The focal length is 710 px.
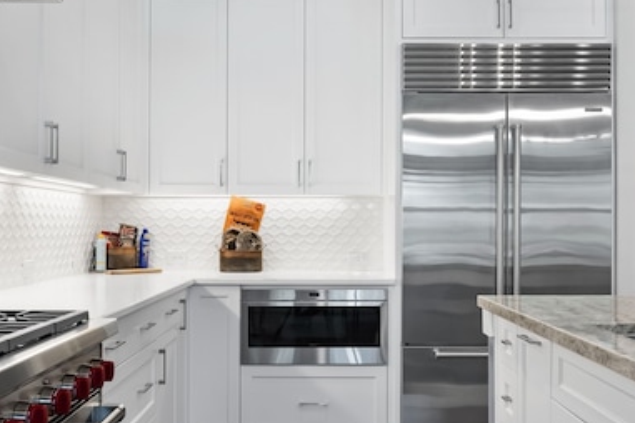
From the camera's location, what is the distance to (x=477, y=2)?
362 centimetres

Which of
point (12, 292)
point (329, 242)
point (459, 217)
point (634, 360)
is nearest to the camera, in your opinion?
point (634, 360)

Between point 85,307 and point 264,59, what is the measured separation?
2.05 metres

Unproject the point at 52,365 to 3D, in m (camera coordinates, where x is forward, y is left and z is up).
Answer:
(1.56, 0.58, -0.34)

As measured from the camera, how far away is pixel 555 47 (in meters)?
3.60

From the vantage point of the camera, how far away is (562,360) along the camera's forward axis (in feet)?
5.79

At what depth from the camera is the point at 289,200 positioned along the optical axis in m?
4.20

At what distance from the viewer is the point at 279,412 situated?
356cm

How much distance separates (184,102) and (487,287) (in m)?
1.91

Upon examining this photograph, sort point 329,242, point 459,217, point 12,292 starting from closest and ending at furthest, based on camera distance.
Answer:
1. point 12,292
2. point 459,217
3. point 329,242

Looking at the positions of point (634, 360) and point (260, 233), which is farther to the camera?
point (260, 233)

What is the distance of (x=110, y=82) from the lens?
3.27 meters

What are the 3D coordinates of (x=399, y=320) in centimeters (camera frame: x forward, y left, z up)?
(358, -41, -55)

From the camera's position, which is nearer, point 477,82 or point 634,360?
point 634,360

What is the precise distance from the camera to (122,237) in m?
3.97

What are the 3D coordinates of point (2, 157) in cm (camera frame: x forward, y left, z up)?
(212, 94, 16)

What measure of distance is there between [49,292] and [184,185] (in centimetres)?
125

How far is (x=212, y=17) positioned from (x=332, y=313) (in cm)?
175

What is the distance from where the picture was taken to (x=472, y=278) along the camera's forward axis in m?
3.57

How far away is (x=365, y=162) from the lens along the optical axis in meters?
3.90

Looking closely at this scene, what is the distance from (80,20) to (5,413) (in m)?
1.90

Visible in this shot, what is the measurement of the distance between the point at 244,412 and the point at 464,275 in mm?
1299
